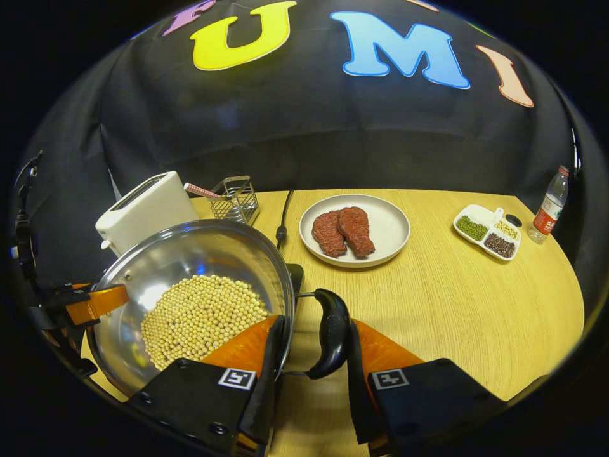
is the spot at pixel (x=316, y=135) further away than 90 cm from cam Nope.
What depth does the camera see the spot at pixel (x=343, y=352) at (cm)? 9.4 cm.
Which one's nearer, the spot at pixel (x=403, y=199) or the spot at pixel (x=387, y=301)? The spot at pixel (x=387, y=301).
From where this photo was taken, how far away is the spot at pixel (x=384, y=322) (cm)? 22.6 cm.
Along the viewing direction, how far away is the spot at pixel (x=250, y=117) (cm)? 46.0 cm.
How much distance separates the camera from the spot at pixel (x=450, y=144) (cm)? 40.2 cm.
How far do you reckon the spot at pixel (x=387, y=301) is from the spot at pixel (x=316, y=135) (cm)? 45.5 cm.
